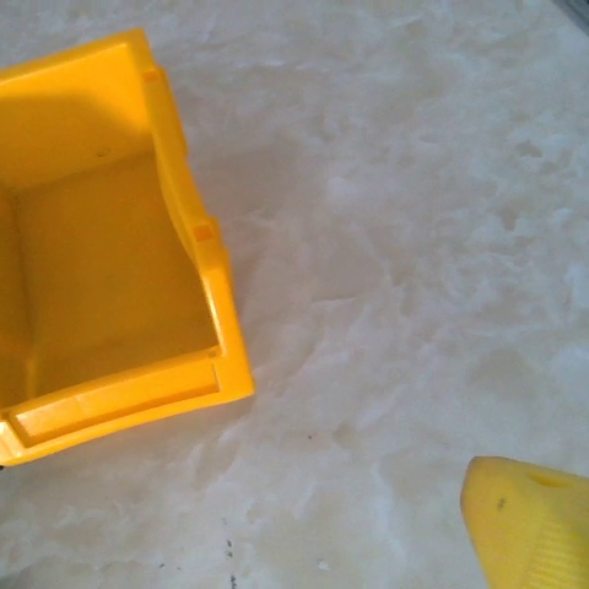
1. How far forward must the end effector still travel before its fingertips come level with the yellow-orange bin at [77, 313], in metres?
0.168 metres ahead.
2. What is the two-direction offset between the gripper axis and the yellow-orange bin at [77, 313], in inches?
It's 3.2 inches left and 2.0 inches down in the gripper's frame.
